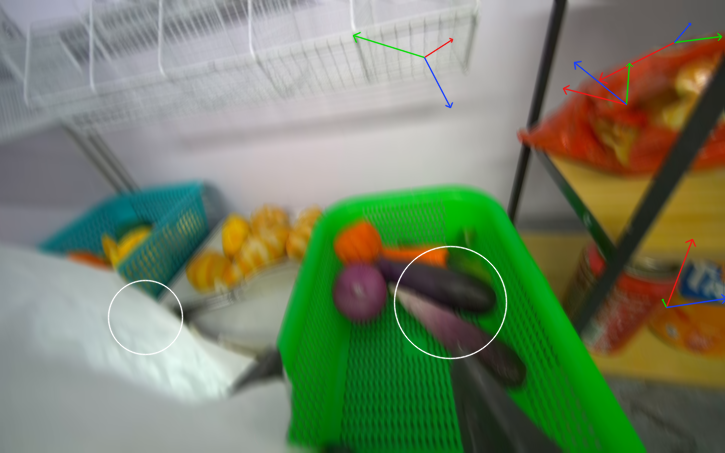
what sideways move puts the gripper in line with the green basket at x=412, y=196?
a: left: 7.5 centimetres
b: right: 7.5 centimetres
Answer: b
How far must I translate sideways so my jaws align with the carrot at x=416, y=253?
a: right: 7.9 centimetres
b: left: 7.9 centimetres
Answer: a
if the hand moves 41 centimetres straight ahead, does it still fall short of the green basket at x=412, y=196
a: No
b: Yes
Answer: a
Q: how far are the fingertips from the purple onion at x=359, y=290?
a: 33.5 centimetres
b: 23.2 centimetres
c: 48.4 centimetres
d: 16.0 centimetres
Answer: b
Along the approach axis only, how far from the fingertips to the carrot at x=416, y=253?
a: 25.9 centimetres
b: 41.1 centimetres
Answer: a
